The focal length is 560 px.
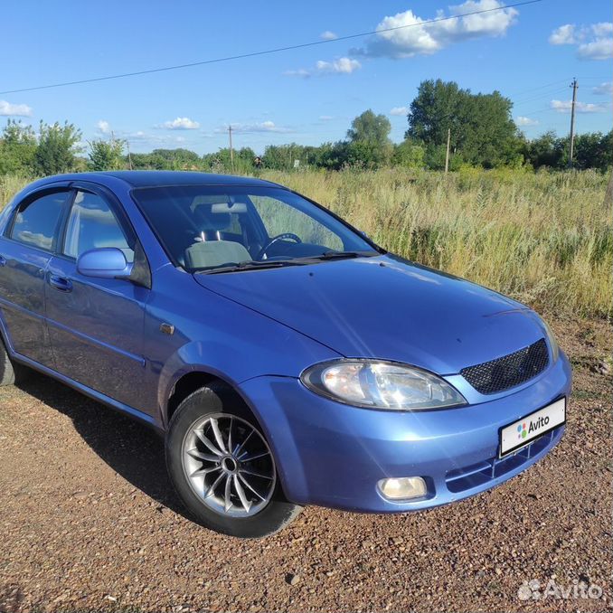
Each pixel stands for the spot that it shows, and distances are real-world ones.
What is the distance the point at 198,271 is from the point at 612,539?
7.48 ft

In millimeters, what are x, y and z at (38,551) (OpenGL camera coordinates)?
(-1166, -1068, -2441)

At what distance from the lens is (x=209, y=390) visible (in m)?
2.46

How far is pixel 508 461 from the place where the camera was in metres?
2.38

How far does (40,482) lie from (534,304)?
211 inches

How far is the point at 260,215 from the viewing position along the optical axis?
12.6 feet

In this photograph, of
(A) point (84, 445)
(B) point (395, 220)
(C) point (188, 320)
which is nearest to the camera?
(C) point (188, 320)

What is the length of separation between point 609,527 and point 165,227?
104 inches

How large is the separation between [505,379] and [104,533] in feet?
6.29

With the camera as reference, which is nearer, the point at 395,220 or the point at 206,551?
the point at 206,551

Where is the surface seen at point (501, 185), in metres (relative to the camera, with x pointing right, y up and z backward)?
(5.23, 3.24, -15.08)

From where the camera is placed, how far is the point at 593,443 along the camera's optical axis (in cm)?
343

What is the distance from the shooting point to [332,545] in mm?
2488

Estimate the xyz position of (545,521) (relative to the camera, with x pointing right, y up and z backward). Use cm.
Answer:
(112, -101, -264)

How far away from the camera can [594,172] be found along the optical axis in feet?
75.7

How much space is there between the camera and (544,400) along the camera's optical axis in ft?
8.08

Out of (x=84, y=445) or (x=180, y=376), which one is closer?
(x=180, y=376)

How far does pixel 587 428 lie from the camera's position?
363 cm

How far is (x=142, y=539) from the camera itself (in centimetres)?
253

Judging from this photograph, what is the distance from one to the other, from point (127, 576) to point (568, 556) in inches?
72.4

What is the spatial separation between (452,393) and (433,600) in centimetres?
79

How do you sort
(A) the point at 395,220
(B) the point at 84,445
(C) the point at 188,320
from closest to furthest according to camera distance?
(C) the point at 188,320
(B) the point at 84,445
(A) the point at 395,220

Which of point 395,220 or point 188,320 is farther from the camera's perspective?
point 395,220
